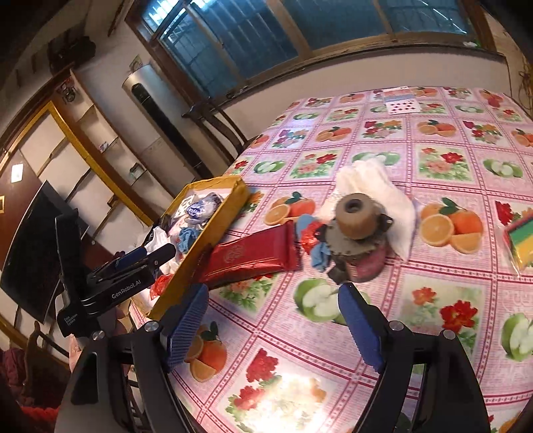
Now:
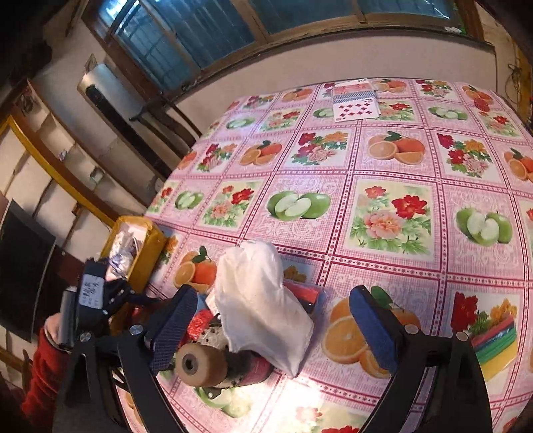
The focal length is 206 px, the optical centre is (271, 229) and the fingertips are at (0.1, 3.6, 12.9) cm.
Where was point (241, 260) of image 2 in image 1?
[356, 172]
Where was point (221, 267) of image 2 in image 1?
[339, 180]
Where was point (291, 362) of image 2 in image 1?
[404, 246]
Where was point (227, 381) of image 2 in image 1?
[371, 244]
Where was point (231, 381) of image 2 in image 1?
[370, 245]
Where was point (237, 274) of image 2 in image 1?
[355, 181]
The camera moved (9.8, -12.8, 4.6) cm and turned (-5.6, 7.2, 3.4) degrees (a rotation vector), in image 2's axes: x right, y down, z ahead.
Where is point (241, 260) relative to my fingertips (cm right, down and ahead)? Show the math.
Same point in image 1: (356, 172)
Lens distortion: too large to triangulate
Depth by eye ~ 18.3 cm
Right of the camera ~ -2.8 cm
Down from the camera ~ 2.9 cm
Offset = (right, down, depth) - fingertips = (-2.8, 2.9, 18.3) - (0.1, 3.6, 12.9) = (-2.9, -0.7, 5.4) cm
If I closed now, would that point be between the fingertips? no
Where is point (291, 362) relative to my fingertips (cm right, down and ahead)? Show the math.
Same point in image 1: (404, 246)
Lens distortion: too large to triangulate
Depth by eye ~ 15.4 cm
Right of the camera ~ 1.7 cm
Down from the camera ~ 11.8 cm
Offset = (right, down, depth) - fingertips = (1.7, 11.8, 15.4) - (0.1, 3.6, 12.9) = (1.6, 8.2, 2.5) cm
If I closed now, would that point be between the fingertips? no
